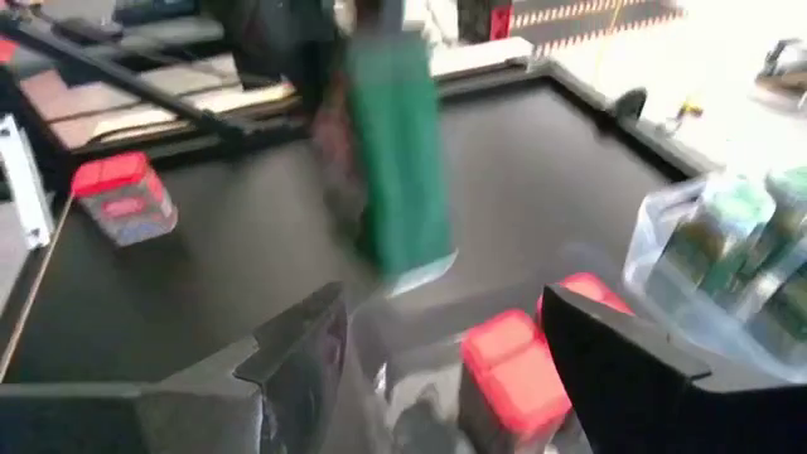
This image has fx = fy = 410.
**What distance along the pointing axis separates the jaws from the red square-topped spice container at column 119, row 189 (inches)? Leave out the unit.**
12.4

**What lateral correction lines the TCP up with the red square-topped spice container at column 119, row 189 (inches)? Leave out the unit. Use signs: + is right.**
-12.3

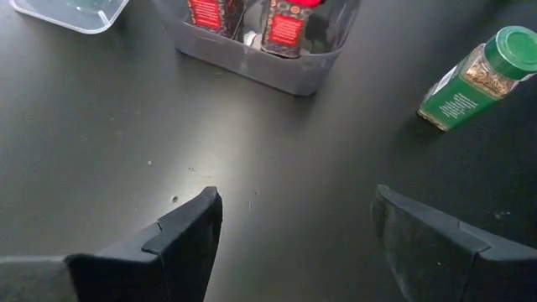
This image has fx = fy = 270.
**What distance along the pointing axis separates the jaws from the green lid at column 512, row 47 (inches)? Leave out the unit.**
5.7

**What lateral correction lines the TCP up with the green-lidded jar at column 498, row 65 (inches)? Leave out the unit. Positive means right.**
7.2

